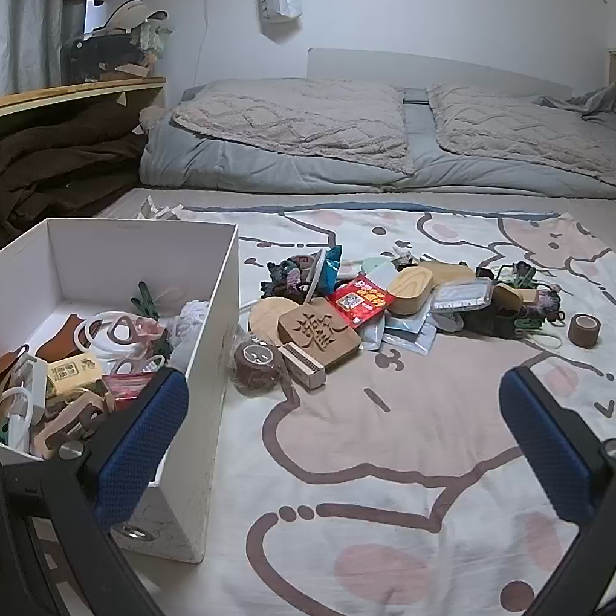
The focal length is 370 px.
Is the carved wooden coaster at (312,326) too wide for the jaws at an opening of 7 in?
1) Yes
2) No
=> 2) No
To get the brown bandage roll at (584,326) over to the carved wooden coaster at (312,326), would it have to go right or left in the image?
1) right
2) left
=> 2) left
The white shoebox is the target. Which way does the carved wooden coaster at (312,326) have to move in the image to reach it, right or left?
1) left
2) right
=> 1) left
